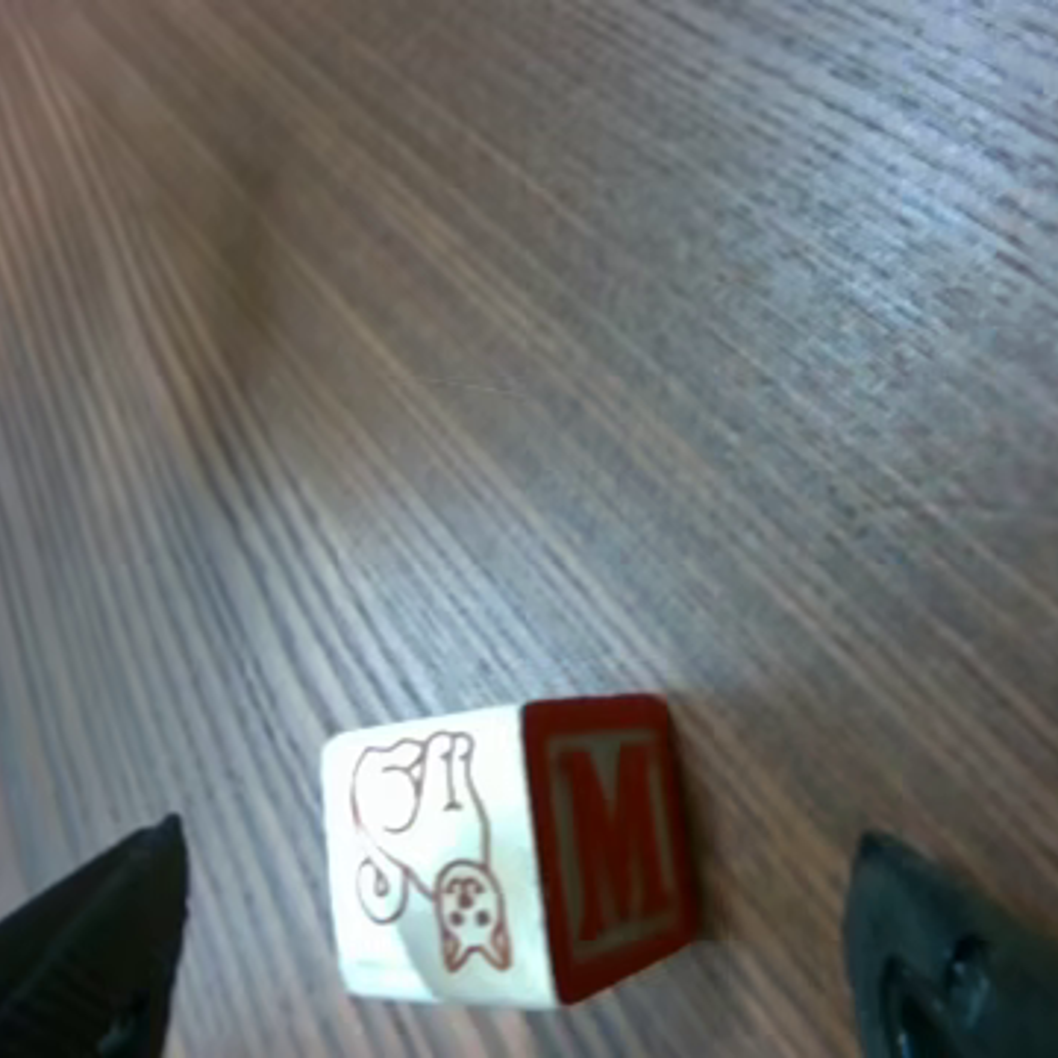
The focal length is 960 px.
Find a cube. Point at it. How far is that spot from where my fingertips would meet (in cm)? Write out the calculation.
Where the fingertips would meet: at (515, 877), depth: about 9.5 cm
Cube: at (504, 809), depth: about 9.6 cm
Forward = object depth - fingertip depth = 9.6 - 9.5 = 0.1 cm
Right of the fingertips: about -0.1 cm
Down from the fingertips: about -0.6 cm
Total distance = sqrt(forward^2 + right^2 + down^2) = sqrt(0.1^2 + (-0.1)^2 + (-0.6)^2) = 0.6 cm
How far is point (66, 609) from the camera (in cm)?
21.6
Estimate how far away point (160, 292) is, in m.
0.206
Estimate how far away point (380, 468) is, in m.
0.157
